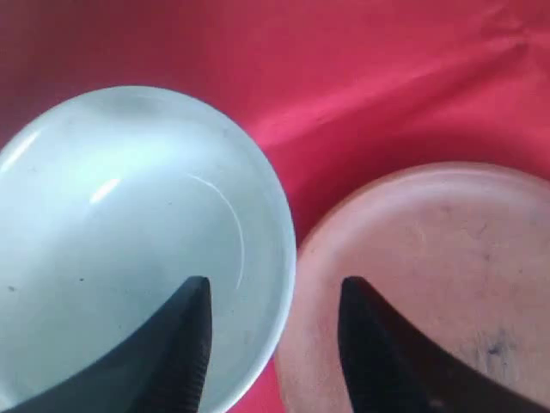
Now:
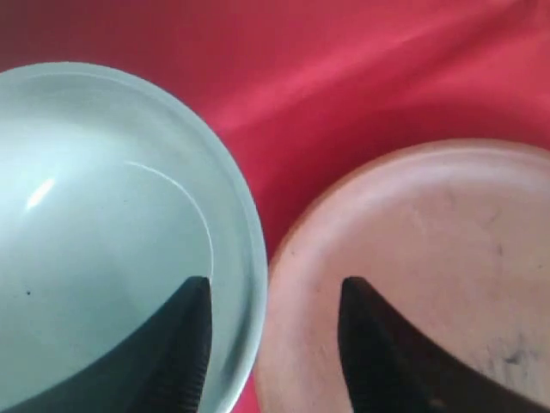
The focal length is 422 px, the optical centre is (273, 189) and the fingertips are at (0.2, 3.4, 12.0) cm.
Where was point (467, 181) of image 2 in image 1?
[462, 198]
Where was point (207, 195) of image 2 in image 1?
[244, 199]
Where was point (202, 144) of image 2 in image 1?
[245, 155]
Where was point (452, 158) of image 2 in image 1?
[450, 178]
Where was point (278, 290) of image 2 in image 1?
[299, 282]
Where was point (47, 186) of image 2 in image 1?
[107, 187]
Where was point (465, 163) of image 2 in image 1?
[461, 183]
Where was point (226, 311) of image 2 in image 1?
[254, 299]
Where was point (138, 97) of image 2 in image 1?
[196, 115]
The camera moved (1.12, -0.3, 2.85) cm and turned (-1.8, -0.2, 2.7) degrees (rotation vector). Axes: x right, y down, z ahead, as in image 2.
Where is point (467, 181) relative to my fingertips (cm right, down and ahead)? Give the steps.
Match in image 1: (462, 198)
Lens distortion: small
With the camera's turn undone = (462, 198) rotated by (1.8, 0.2, -2.7) degrees = (464, 176)
Parallax in y = 176 - 181 = -5 px, too small to triangulate
Depth ≈ 15.1 cm
Right of the camera = (x - centre x) × depth / focal length = (467 - 273) × 15.1 / 422 = 6.9 cm
Down from the camera = (y - centre y) × depth / focal length = (181 - 189) × 15.1 / 422 = -0.3 cm
Offset = (right, down, depth) - fingertips = (6.9, -0.3, 15.1) - (0.2, 3.4, 12.0) = (6.7, -3.7, 3.1) cm
Is that point where the fingertips would close? no
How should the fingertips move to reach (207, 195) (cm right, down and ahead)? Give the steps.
Match in image 1: (244, 199)
Lens distortion: small
With the camera's turn undone = (244, 199) rotated by (1.8, 0.2, -2.7) degrees = (246, 187)
Parallax in x = 246 - 207 = 39 px
Pixels from centre = 246 - 273 = -27 px
Depth = (focal length × move right - pixels from centre × move ahead) / parallax = (422 × 1.12 - (-27) × 2.85) / 39 = (472.64 - (-76.95)) / 39 = 549.59 / 39 = 14.1 cm
Right of the camera = (x - centre x) × depth / focal length = (207 - 273) × 14.1 / 422 = -2.2 cm
Down from the camera = (y - centre y) × depth / focal length = (195 - 189) × 14.1 / 422 = 0.2 cm
Offset = (right, down, depth) - fingertips = (-2.2, 0.2, 14.1) - (0.2, 3.4, 12.0) = (-2.4, -3.2, 2.1) cm
Is that point where the fingertips would close? no
